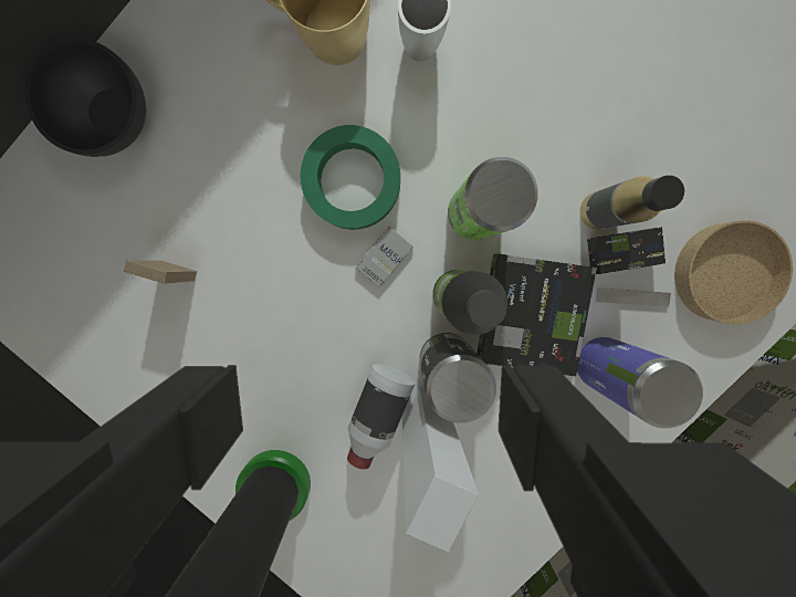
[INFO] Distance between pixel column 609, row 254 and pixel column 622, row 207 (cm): 8 centimetres
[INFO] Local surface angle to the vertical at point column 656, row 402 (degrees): 90°
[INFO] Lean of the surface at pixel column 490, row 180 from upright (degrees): 90°
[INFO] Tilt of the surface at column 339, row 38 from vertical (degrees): 4°
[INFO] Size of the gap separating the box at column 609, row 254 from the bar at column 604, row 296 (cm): 2 centimetres
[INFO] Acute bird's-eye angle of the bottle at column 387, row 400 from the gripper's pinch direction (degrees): 68°
